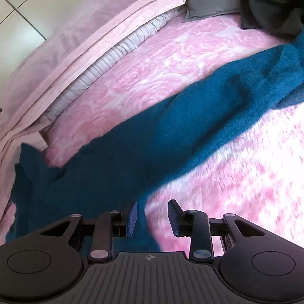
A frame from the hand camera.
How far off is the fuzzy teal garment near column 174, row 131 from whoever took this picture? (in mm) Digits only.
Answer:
252
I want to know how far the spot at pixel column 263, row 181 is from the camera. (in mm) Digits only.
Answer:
168
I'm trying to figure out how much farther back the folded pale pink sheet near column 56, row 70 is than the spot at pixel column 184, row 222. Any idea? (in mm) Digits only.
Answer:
293
